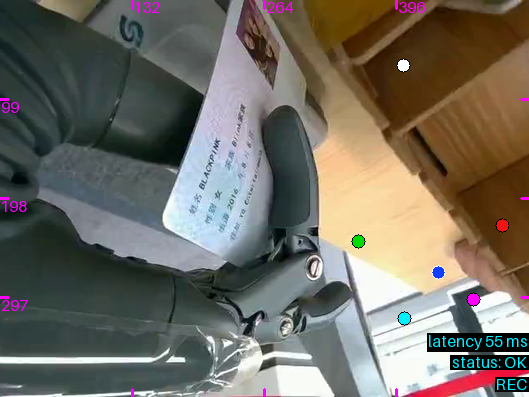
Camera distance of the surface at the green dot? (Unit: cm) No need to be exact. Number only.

38

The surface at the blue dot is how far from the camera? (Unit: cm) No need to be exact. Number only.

50

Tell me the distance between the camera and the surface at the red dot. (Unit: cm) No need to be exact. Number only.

18

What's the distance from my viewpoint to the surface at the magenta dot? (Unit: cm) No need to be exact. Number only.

276

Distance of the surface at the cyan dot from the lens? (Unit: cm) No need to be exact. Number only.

286

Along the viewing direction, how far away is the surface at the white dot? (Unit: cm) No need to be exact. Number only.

14

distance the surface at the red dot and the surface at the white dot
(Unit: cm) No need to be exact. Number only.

10

